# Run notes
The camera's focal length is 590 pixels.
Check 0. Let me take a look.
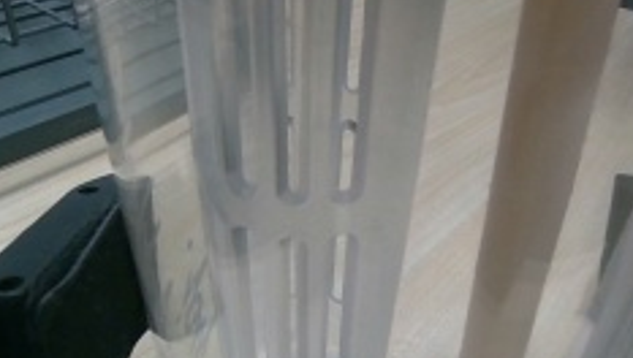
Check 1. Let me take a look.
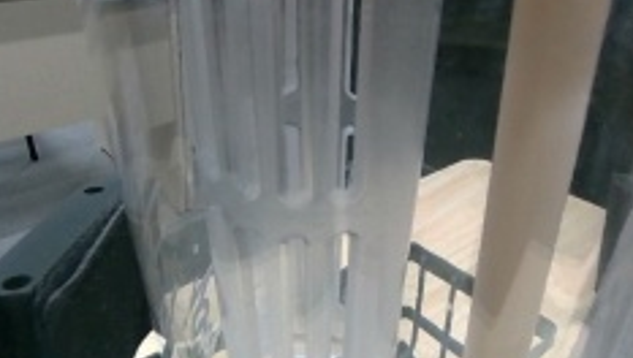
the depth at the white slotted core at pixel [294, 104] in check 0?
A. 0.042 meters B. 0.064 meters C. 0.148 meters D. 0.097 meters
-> B
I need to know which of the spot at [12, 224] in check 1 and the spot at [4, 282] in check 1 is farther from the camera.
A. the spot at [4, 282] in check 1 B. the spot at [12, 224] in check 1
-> B
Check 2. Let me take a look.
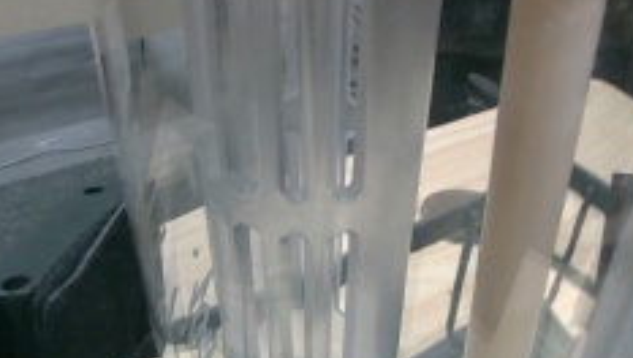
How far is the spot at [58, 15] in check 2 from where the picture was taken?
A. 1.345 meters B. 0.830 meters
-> A
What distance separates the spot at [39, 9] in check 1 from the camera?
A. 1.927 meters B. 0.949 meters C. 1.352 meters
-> C
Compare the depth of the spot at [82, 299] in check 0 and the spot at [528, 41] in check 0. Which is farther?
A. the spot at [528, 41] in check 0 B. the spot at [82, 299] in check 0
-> B
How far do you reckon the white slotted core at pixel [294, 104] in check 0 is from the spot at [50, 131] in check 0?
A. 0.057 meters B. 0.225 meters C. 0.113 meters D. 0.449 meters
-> B
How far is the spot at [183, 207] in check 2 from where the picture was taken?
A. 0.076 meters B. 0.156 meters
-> A
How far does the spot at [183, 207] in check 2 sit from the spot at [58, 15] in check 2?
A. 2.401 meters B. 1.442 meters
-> B
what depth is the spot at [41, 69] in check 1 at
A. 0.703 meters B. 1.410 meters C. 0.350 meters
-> B
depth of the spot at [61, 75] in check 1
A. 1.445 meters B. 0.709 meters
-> A
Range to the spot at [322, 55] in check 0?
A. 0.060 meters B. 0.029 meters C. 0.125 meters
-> A
